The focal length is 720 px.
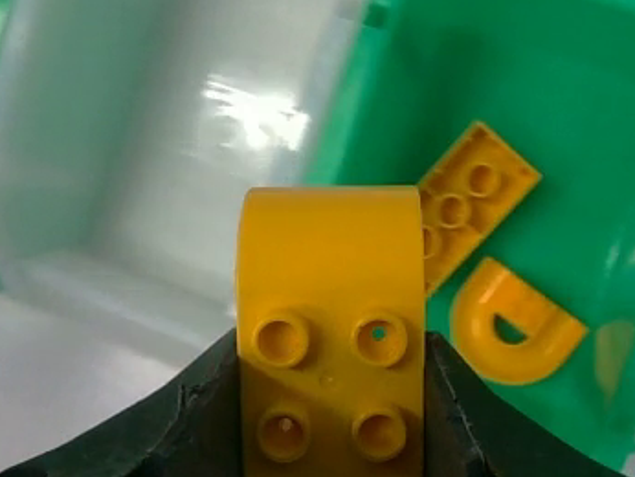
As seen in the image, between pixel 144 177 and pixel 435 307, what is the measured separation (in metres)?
0.141

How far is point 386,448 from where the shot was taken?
0.395 ft

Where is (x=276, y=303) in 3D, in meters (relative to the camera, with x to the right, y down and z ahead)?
(-0.007, 0.011, 0.121)

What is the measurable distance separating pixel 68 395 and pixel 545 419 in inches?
8.40

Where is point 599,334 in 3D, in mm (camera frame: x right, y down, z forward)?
(106, 36, 264)

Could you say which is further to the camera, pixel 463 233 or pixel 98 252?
pixel 98 252

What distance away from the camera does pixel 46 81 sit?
270mm

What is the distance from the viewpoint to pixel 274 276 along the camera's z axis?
121 mm

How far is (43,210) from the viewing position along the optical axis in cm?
29.5

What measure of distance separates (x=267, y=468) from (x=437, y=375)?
0.114 feet

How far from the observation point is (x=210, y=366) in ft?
0.396

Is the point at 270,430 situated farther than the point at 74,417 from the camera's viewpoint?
No

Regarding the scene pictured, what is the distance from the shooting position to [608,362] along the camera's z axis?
9.08 inches

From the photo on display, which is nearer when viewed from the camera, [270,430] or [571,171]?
[270,430]

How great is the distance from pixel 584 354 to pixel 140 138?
0.210 m

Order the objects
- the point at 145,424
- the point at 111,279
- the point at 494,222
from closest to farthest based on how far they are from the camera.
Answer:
the point at 145,424 < the point at 494,222 < the point at 111,279

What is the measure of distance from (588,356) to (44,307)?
0.217 m

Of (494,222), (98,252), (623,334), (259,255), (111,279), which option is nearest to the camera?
(259,255)

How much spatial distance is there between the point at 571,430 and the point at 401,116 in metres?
0.130

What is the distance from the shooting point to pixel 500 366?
0.278m

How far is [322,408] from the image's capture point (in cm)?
12.2

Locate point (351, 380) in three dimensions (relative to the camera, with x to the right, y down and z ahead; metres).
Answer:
(0.006, 0.024, 0.121)

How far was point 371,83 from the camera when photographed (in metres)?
0.224
